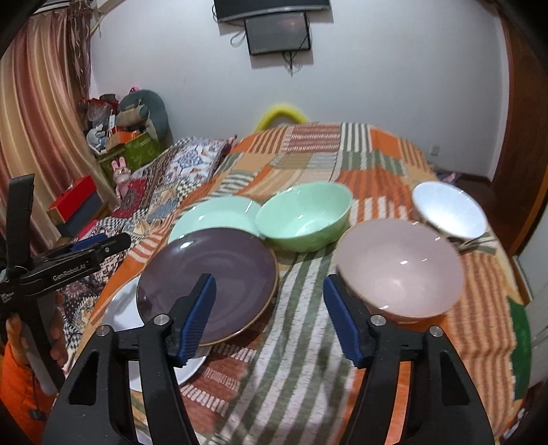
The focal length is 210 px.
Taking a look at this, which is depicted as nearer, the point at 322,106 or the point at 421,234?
the point at 421,234

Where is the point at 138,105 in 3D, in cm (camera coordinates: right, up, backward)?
(-100.9, 95.1, -121.2)

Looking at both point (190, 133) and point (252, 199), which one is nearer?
point (252, 199)

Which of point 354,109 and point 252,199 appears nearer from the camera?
point 252,199

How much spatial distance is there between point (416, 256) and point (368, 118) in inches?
56.34

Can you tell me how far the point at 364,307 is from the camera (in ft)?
0.281

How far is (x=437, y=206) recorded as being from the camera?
0.939ft

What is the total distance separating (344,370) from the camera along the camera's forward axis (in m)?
0.164

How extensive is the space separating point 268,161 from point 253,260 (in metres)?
0.450

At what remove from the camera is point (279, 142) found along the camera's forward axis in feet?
2.342

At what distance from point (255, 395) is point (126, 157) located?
1573 millimetres

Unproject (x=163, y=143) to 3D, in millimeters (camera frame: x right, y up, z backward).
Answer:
(-848, 680, -1469)

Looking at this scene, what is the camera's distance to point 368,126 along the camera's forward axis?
25.99 inches

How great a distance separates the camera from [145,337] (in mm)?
63

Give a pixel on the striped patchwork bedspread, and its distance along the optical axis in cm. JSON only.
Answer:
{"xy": [301, 359], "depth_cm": 18.4}

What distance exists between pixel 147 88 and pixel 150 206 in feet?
4.292

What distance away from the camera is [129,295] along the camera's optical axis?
0.276 meters

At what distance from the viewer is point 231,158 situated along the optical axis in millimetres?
708
